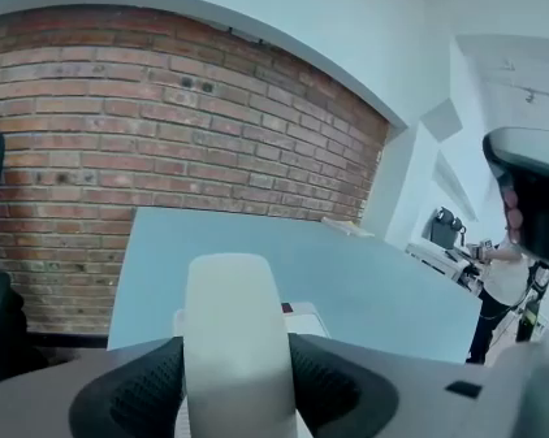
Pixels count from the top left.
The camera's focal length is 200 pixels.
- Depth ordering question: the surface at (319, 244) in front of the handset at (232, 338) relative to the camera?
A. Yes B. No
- B
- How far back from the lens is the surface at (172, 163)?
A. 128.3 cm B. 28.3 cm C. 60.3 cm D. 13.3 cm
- C
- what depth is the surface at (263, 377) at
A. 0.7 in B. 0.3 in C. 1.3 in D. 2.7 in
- D
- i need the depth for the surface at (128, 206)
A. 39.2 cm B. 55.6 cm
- B
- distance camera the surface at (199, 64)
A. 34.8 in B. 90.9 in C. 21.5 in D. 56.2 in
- C
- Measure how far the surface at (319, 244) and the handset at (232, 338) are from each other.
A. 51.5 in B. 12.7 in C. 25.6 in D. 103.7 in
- C
